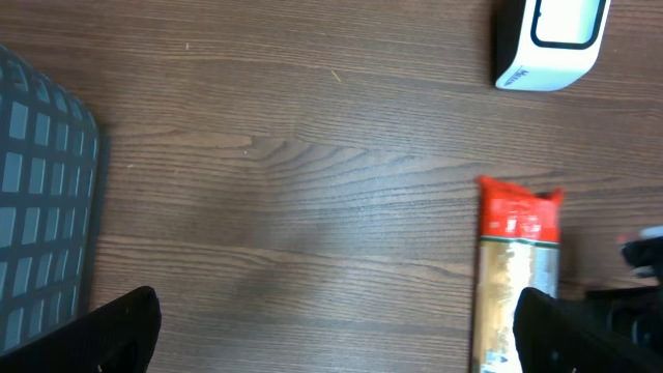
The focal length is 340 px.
Question: Is the grey plastic basket @ <49, 131> leftwards compared to the claw?
Answer: Yep

Question: Check whether the white barcode scanner @ <549, 31> lies right of the TCP.
Answer: Yep

Question: Project the fingertip-to-white barcode scanner @ <549, 31> vector onto the approach axis: how long is it?
Answer: 31.1 cm

